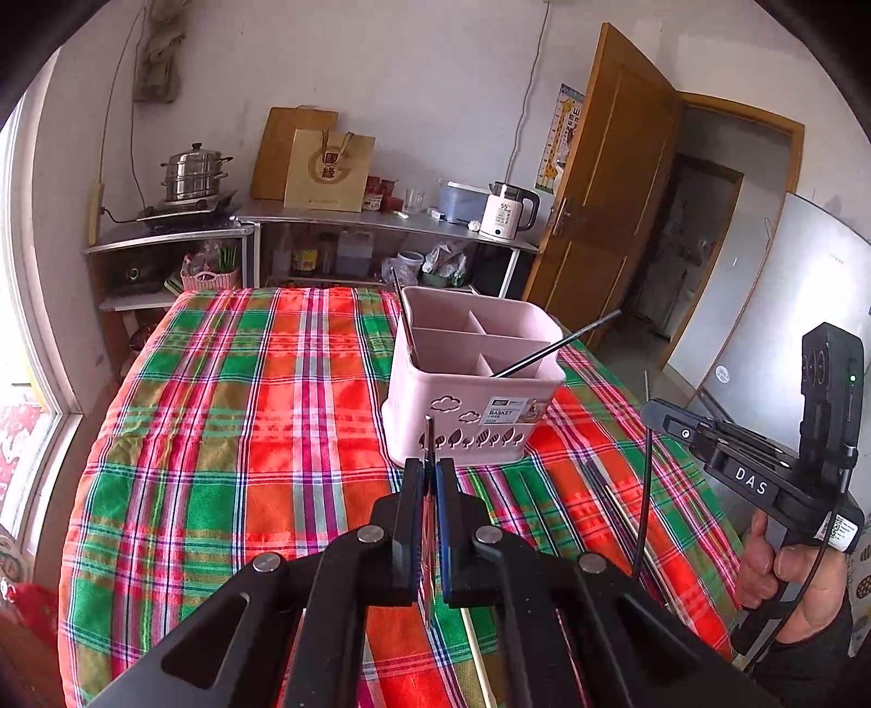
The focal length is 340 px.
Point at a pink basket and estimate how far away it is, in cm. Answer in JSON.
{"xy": [467, 337], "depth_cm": 29.0}
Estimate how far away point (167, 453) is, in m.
0.235
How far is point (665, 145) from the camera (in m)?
1.124
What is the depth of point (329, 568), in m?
0.065
